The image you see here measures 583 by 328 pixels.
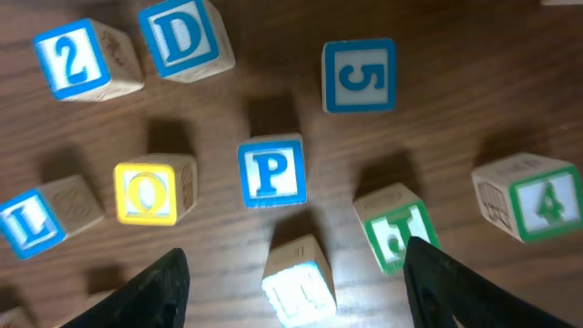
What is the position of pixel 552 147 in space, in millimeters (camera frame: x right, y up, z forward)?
(141, 8, 156)

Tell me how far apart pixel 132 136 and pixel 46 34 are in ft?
0.20

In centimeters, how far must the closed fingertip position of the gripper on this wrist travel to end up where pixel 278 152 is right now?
5.7

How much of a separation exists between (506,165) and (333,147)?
88 mm

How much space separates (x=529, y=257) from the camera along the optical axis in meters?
0.17

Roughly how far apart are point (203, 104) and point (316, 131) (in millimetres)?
64

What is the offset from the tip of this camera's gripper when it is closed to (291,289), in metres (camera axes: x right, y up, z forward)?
(0.002, -0.028, 0.052)

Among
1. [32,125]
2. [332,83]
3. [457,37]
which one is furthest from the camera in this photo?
[32,125]

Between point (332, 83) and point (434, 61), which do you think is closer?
point (332, 83)

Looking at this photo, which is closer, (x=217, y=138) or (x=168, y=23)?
(x=168, y=23)

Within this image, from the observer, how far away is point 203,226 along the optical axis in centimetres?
17.7

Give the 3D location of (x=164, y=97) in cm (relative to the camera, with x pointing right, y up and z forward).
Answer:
(-6.9, 3.6, 16.5)

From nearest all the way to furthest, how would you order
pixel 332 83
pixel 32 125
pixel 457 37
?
pixel 332 83
pixel 457 37
pixel 32 125

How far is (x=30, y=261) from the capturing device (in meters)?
0.19

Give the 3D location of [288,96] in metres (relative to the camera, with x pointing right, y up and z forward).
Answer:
(0.000, 0.036, 0.160)

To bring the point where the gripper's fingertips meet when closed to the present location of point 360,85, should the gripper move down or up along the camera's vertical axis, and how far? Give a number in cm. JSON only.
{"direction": "up", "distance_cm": 6.8}

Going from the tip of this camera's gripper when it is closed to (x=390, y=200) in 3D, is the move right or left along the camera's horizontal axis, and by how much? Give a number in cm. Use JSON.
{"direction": "right", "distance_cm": 5.1}

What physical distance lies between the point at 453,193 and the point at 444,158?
2.1 cm

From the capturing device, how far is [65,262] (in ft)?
0.61

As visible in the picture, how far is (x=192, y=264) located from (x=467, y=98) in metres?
0.18

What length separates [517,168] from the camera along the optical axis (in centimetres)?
14.2

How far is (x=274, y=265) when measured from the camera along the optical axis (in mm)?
156

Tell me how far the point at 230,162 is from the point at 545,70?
172 millimetres

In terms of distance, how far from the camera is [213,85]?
162 millimetres

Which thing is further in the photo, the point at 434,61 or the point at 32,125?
the point at 32,125

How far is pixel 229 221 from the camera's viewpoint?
0.575ft

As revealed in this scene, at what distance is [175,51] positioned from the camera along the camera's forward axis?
13.1 cm
